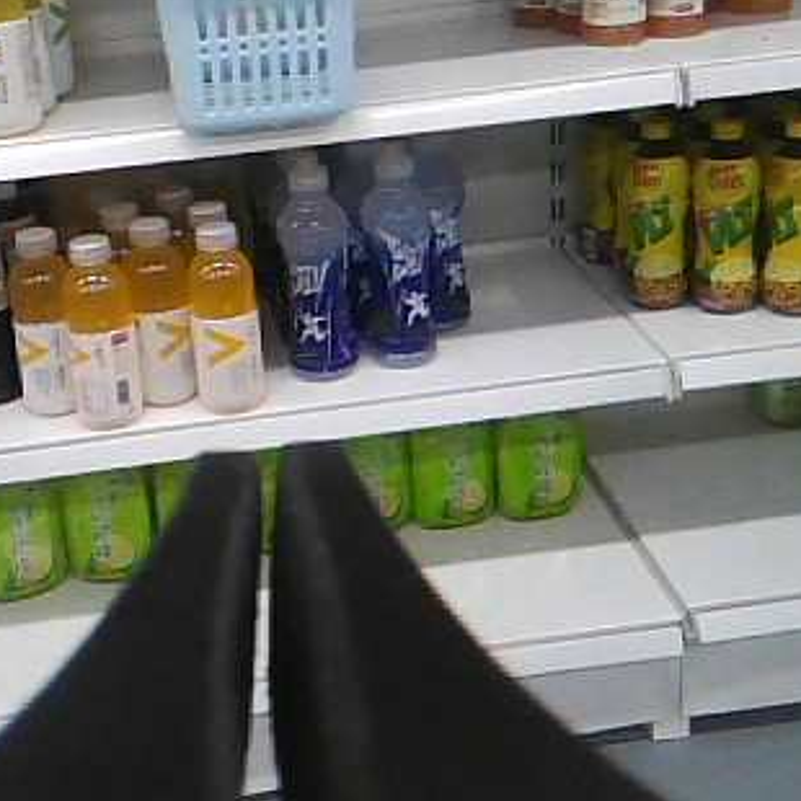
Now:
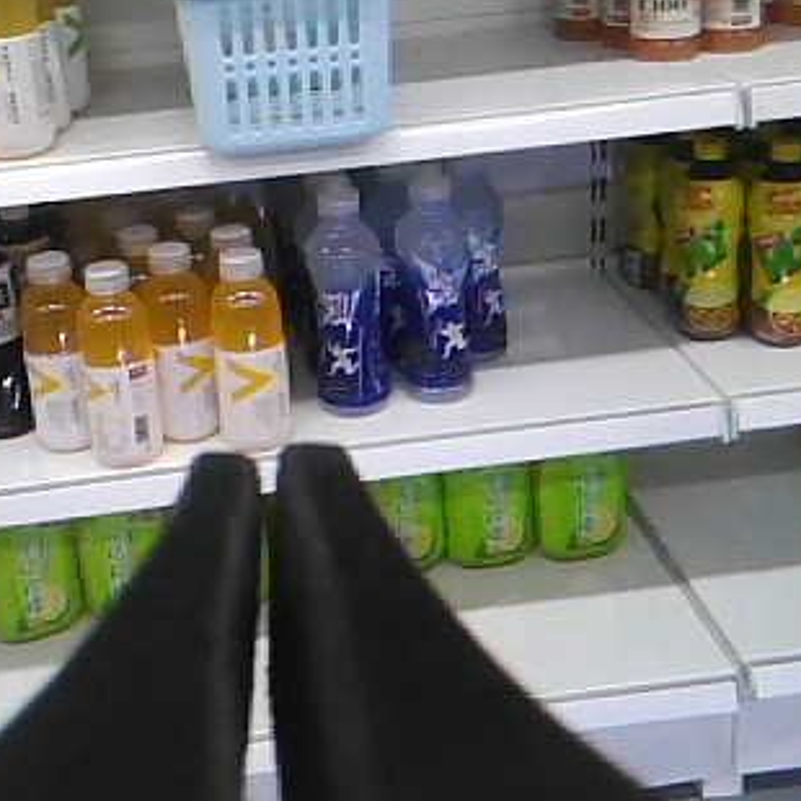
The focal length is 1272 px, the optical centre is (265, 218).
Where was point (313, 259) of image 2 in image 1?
[285, 233]
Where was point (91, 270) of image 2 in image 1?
[76, 242]
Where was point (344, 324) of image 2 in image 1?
[314, 293]
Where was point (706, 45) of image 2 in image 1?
[652, 30]
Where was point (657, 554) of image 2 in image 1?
[610, 512]
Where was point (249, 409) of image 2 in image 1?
[224, 373]
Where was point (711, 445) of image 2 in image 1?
[658, 406]
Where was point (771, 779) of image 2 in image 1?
[716, 721]
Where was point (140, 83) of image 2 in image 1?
[123, 70]
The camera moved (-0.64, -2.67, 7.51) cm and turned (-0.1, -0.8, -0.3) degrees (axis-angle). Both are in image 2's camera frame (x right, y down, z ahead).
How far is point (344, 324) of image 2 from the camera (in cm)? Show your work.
In image 1: (314, 293)
Lens distortion: small
Corrected for the turn = (314, 293) rotated by (0.1, 0.8, 0.3) degrees = (331, 291)
Disparity in y = 291 - 324 = -33 px
Pixels from centre = 291 - 218 = 73 px
Depth = (focal length * move down - pixels from centre * move ahead) / disparity = (1272 * (-2.67) - 73 * 7.51) / (-33) = (-3396.24 - 548.23) / (-33) = -3944.47 / (-33) = 119.5 cm
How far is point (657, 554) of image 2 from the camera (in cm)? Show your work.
In image 1: (610, 512)
Lens distortion: small
Corrected for the turn = (610, 512) rotated by (0.1, 0.8, 0.3) degrees = (627, 513)
Disparity in y = 513 - 554 = -41 px
Pixels from centre = 513 - 218 = 295 px
Depth = (focal length * move down - pixels from centre * move ahead) / disparity = (1272 * (-2.67) - 295 * 7.51) / (-41) = (-3396.24 - 2215.45) / (-41) = -5611.69 / (-41) = 136.9 cm
